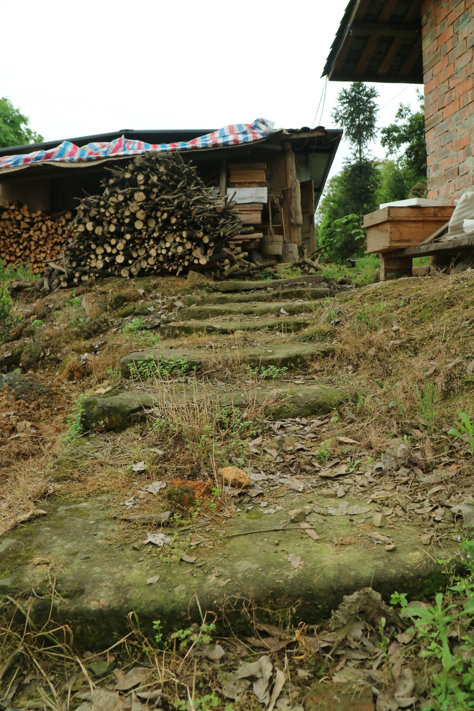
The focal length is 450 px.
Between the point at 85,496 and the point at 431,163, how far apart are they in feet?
20.2

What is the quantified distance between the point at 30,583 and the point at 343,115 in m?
27.3

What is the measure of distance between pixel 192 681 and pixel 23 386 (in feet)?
13.2

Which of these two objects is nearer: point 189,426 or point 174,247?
point 189,426

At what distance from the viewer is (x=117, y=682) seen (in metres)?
1.59

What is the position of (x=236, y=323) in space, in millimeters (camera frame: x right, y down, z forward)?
(-4, -369, 5203)

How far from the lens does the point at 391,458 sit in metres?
2.41

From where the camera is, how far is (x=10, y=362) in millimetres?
6332

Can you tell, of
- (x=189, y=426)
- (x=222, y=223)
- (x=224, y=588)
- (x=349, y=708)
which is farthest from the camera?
(x=222, y=223)

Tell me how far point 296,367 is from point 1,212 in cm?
886

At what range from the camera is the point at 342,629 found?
163cm

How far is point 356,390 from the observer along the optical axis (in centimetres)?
315

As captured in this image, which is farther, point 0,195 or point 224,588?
point 0,195

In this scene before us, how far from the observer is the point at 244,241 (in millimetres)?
9414

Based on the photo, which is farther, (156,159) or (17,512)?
(156,159)

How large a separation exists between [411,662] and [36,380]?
4.68 metres

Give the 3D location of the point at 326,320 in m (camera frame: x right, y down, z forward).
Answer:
(0.92, -0.36, 4.61)

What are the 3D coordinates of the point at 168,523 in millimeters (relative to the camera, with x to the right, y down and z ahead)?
(-329, 807, 2152)

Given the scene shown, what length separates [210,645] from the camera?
166 centimetres

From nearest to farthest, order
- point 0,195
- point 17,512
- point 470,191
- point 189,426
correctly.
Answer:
point 17,512 → point 189,426 → point 470,191 → point 0,195

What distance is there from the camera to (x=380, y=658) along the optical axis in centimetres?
151

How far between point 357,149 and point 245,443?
2493cm

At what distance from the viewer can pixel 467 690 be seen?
4.48 feet
